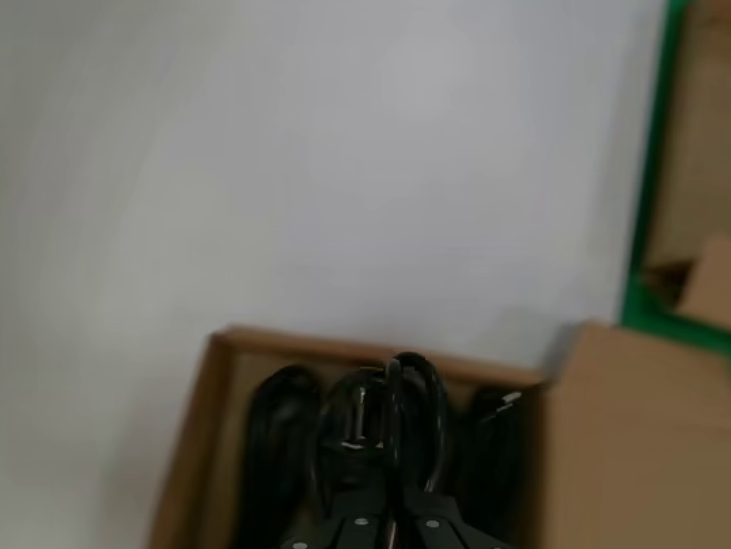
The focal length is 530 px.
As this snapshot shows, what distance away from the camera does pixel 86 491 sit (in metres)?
0.290

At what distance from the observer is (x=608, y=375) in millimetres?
314

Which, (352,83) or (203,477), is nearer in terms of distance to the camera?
(203,477)

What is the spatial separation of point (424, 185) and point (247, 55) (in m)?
0.151

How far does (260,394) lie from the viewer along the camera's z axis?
0.304 m

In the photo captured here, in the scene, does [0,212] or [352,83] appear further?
[352,83]

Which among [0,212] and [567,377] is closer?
[567,377]

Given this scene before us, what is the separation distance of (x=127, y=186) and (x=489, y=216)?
238 millimetres

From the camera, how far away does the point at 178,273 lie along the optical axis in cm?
32.6

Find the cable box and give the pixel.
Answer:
(190, 474)

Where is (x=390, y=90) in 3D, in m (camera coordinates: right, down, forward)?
(0.018, -0.129, 0.377)

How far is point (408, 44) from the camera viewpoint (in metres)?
0.388

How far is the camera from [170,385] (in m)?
0.310

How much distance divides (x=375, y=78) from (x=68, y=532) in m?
0.340

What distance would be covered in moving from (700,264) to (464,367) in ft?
0.525

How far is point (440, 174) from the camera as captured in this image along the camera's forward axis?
368mm

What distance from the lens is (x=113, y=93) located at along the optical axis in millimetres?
347

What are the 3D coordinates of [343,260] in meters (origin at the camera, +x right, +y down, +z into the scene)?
(-0.014, -0.009, 0.343)
